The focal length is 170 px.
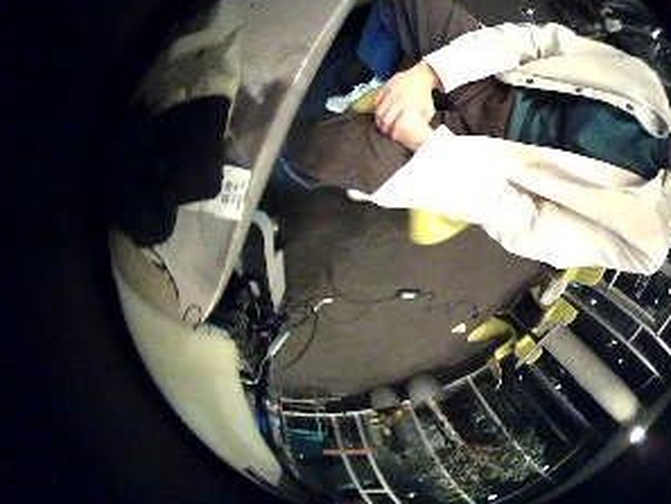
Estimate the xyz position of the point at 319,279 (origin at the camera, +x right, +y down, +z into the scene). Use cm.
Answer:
(-10.6, 17.6, 118.2)

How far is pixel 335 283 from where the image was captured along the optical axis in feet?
3.908

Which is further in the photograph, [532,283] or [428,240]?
[532,283]

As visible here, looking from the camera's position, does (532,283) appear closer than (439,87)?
No

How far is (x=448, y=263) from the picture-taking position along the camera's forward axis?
107.3 cm

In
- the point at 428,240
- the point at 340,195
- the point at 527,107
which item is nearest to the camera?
the point at 527,107

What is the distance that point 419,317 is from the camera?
1.401 m

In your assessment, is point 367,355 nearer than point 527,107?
No

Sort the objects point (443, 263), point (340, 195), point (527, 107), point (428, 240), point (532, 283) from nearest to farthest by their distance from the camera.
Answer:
point (527, 107), point (428, 240), point (340, 195), point (443, 263), point (532, 283)

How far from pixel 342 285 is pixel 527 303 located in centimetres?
264.1

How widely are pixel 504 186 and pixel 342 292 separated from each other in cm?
115.4

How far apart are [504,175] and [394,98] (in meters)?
0.240

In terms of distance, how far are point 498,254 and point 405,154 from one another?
1.476 metres

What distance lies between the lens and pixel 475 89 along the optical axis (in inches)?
6.07

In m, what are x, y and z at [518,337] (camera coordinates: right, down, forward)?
(2.447, 1.548, 1.443)

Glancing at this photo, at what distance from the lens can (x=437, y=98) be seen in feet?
0.731

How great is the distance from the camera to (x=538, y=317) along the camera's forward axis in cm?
117.6

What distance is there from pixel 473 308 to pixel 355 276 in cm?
136.6

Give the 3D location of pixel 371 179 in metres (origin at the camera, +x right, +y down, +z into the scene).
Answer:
(0.063, -0.140, 0.311)

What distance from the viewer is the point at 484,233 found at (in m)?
0.924

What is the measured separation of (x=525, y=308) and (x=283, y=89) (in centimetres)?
312.7

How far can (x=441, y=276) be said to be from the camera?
1.143 meters

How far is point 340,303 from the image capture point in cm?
129.9
